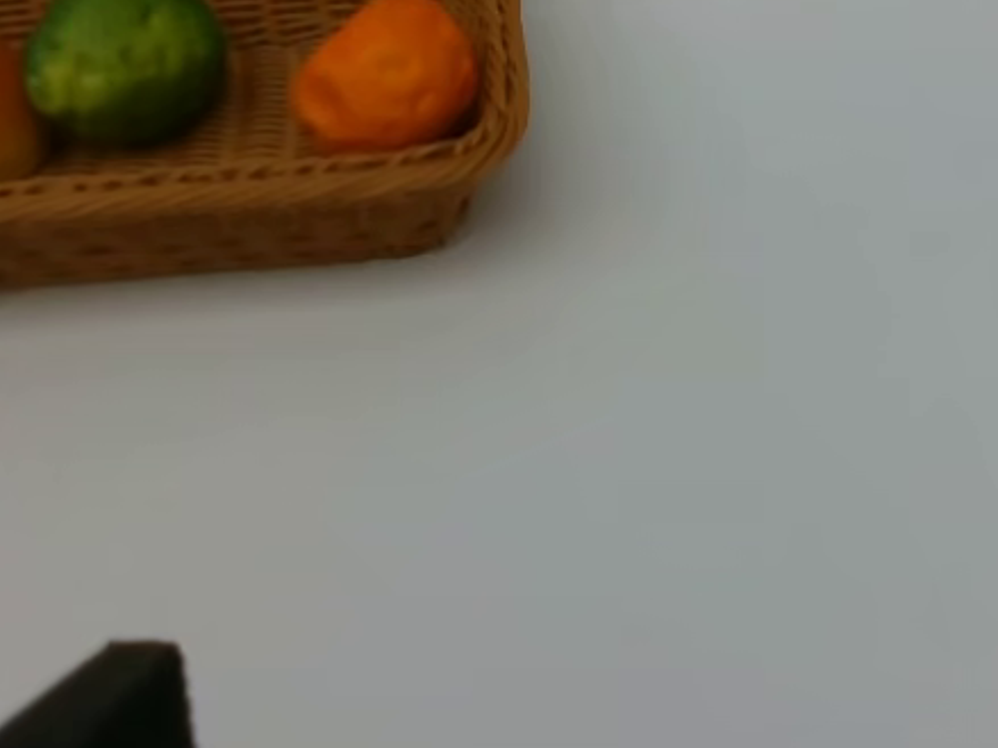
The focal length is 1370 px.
Question: How far is the tan basket seen at (242, 194) in front of your fingers, counting only the gripper's forward direction? (Unit: centimetres) Just the number.
Answer: 37.2

Question: How far must the end effector move forward until its tips are level with the orange seen at (387, 80)? (Unit: centimetres) Just the number.
Answer: 41.5

Question: Is the pointing axis of your fingers within 3.8 cm of the orange seen at (387, 80)?
Answer: Nope

